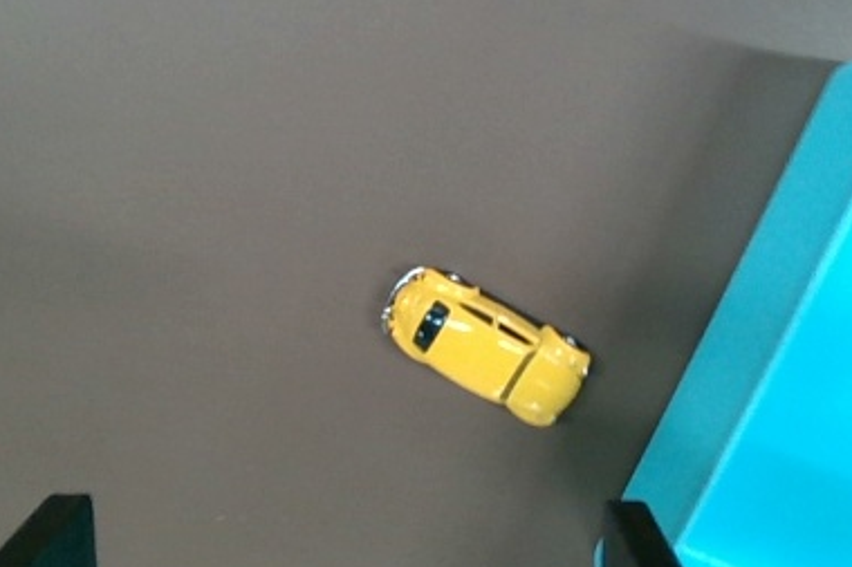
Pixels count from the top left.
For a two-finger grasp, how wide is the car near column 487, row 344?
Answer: Roughly 4.6 cm
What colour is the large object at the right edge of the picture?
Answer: The large object at the right edge is bright blue.
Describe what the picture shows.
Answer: A small yellow toy car sits on a plain grey-brown surface beside a bright blue object, with dark gripper tips at the bottom edge.
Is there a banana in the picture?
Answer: No, there isn't.
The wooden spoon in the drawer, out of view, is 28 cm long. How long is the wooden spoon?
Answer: The wooden spoon is 28 cm long.
